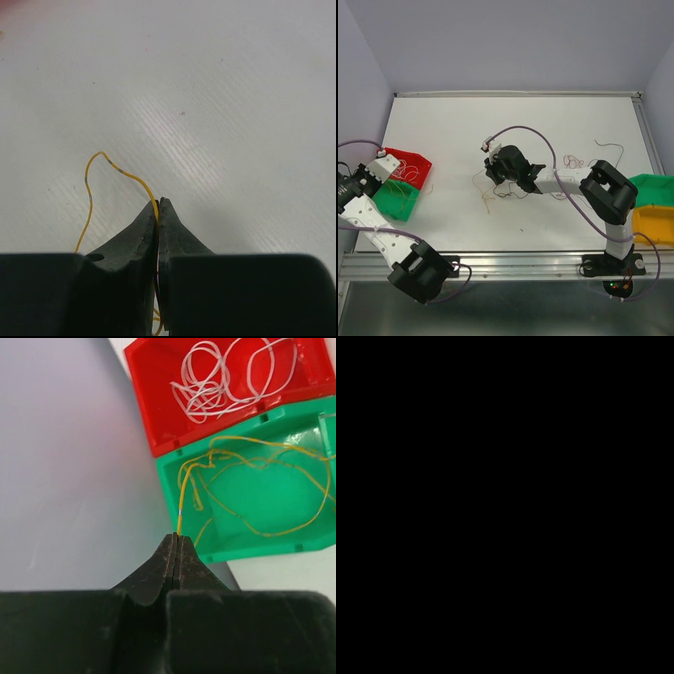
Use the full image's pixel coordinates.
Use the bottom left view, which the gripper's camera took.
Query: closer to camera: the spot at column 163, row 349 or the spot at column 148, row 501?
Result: spot at column 163, row 349
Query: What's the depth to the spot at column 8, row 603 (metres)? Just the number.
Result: 0.035
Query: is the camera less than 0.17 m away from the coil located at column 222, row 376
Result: No.
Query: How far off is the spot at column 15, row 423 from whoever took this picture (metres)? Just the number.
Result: 0.256
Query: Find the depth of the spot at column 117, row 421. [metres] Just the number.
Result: 0.363
